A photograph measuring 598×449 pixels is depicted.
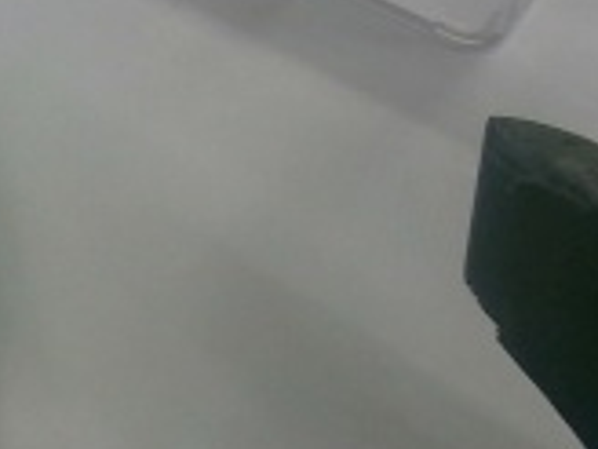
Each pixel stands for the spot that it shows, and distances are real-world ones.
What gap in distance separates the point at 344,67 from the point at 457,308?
5.6 cm

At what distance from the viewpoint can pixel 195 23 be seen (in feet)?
0.575

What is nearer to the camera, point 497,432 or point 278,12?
point 497,432

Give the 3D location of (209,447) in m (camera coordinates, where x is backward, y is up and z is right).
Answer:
(-0.135, -0.037, -0.015)

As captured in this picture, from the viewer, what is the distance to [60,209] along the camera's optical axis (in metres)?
0.152

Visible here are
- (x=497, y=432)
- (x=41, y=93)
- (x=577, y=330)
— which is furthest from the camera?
(x=41, y=93)

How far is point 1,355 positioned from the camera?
0.139 meters

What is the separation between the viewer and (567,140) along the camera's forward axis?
98 mm

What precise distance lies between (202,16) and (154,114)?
0.029 m

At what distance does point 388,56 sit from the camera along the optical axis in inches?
6.82

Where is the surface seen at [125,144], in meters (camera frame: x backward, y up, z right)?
(-0.160, 0.017, -0.036)

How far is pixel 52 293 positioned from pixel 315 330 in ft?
0.161

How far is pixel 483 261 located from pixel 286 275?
2.09 inches

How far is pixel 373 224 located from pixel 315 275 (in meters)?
0.016

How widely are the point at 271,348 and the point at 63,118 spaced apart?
0.066m

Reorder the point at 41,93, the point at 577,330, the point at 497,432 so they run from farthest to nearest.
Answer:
the point at 41,93, the point at 497,432, the point at 577,330

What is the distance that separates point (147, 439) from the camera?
13.4 centimetres

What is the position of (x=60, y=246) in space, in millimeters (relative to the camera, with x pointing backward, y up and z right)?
(-149, -4, -46)

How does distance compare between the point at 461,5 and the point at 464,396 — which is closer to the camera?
the point at 464,396

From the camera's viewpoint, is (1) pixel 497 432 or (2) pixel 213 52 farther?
(2) pixel 213 52

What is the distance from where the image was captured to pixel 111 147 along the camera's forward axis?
0.159 m

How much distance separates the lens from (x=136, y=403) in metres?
0.137

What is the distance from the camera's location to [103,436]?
5.27 inches
